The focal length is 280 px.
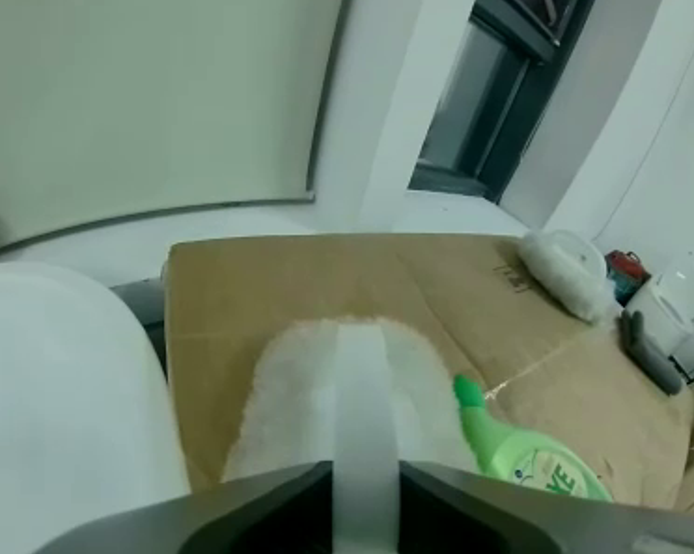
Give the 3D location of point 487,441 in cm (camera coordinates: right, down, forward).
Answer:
(8.6, 9.8, 14.0)

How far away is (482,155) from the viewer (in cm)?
112.8

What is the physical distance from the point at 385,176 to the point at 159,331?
47.6 cm

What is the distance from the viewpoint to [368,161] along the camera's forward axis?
1.535 ft

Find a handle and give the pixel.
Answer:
(359, 418)

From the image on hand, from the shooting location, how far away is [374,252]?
1.110ft

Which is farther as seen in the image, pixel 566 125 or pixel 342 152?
pixel 566 125

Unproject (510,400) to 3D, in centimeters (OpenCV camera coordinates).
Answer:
(14.6, 10.6, 21.0)

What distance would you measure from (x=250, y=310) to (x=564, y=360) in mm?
344

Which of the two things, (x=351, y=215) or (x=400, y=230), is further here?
(x=400, y=230)

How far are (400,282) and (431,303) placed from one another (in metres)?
0.041

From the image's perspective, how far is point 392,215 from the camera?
55.3 centimetres

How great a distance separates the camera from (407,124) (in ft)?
1.429

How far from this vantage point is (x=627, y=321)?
35.5 cm

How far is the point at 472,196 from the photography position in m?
1.086

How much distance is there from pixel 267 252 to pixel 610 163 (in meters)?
1.408

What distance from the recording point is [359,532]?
0.223 feet

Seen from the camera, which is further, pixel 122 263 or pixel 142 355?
pixel 122 263
